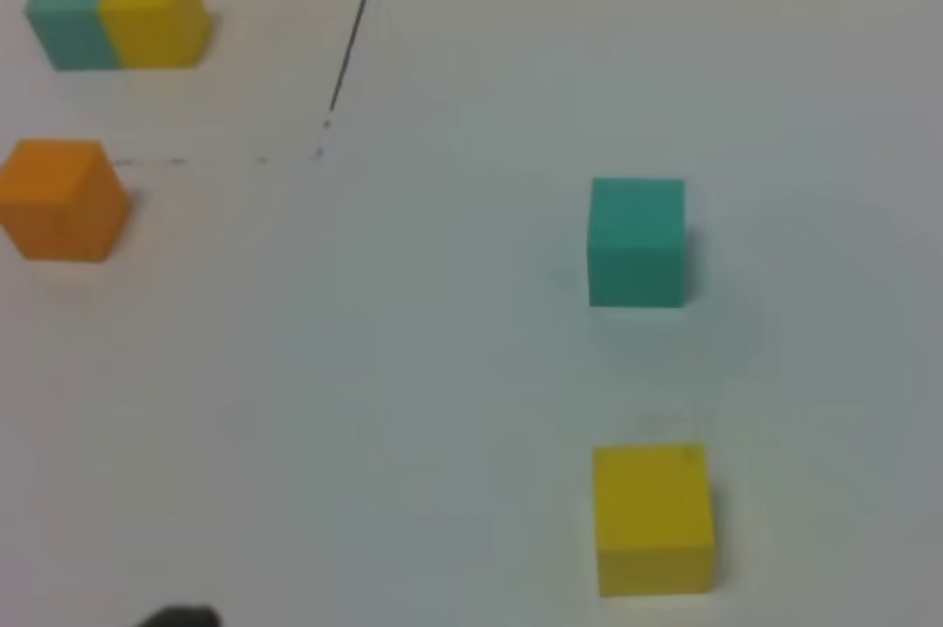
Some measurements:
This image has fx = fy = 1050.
object width the teal cube located at (638, 241) = 41 mm
true width of the yellow cube located at (652, 516) = 40 mm
the template located at (119, 14) / the orange cube located at (63, 199) distance = 139 mm
lens-to-teal cube located at (638, 241) distance = 431 mm
camera proximity the yellow cube located at (652, 516) vs the orange cube located at (63, 199) = the yellow cube
